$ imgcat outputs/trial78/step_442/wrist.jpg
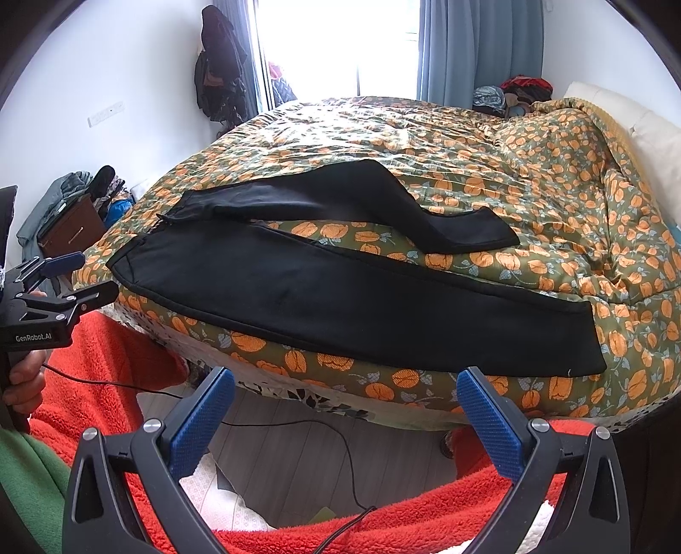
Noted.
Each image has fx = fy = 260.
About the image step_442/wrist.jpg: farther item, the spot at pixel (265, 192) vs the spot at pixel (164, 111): the spot at pixel (164, 111)
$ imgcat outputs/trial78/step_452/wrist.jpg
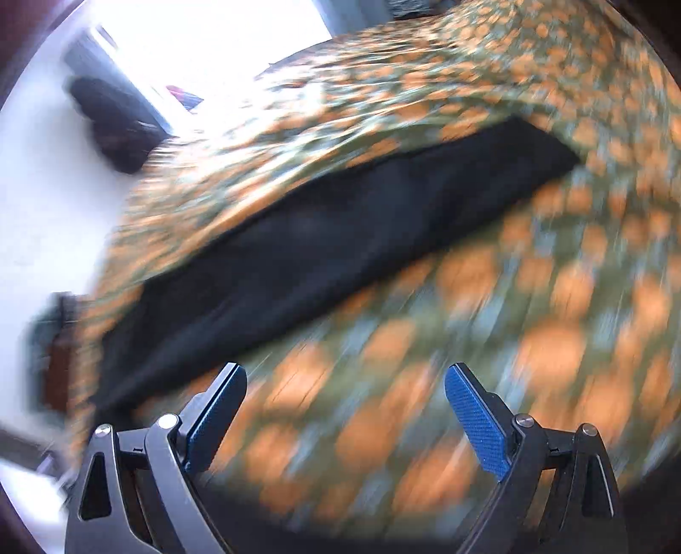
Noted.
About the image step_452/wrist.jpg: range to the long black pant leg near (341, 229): 253 mm
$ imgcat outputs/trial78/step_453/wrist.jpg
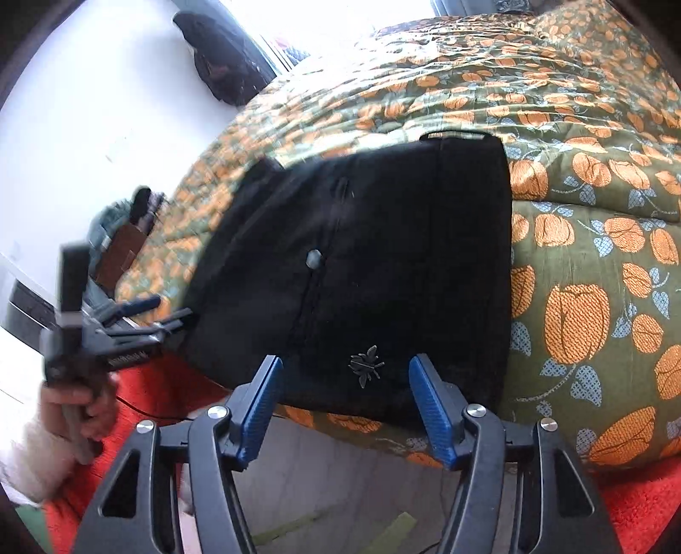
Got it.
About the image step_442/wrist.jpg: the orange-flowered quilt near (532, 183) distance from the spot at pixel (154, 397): 1510 mm
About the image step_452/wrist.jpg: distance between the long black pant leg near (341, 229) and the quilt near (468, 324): 150 mm
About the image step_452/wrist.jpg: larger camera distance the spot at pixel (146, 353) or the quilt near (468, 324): the spot at pixel (146, 353)
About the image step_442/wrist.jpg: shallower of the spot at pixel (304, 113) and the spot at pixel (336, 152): the spot at pixel (336, 152)
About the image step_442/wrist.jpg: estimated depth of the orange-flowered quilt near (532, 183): 608 mm
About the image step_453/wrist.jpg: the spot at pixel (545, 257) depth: 131 mm
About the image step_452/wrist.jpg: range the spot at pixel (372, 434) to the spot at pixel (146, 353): 313 mm
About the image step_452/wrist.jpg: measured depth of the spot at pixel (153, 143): 1594 mm
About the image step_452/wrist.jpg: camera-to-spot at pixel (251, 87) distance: 823 mm
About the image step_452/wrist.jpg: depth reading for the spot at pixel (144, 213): 585 mm
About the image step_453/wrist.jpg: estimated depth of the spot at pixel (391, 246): 148 mm
